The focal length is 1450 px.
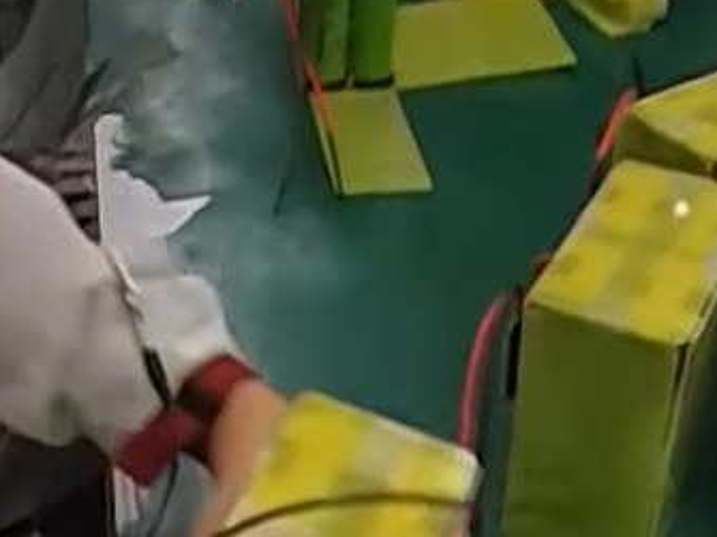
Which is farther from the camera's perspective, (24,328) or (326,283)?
(326,283)

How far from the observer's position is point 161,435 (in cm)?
62.7

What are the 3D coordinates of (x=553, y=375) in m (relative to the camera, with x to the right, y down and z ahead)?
(0.086, 0.047, 0.640)

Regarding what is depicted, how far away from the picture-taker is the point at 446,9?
1.176m

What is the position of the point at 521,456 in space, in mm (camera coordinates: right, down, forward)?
(75, 86, 669)

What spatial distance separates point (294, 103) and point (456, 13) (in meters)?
0.235

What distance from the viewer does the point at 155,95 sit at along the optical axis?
1077 millimetres

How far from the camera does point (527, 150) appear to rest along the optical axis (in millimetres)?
1040

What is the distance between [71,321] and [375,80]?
0.530m

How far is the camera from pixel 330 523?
1.587 ft

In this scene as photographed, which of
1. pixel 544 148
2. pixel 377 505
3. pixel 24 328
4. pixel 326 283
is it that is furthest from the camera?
pixel 544 148

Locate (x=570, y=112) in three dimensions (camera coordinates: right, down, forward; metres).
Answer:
(0.154, -0.113, 1.048)

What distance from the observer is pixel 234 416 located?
62.7cm

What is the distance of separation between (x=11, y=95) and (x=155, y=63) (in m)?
0.589

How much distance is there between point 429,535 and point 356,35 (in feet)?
2.153

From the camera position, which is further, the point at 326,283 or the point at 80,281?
the point at 326,283

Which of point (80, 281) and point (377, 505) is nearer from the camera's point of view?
point (377, 505)

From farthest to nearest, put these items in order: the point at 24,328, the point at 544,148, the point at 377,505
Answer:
the point at 544,148
the point at 24,328
the point at 377,505

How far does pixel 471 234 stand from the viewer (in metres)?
1.036

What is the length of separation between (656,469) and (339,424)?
0.177 m

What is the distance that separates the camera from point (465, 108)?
1.051 meters

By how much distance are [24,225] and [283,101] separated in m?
0.387

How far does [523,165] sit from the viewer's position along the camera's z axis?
1041 mm
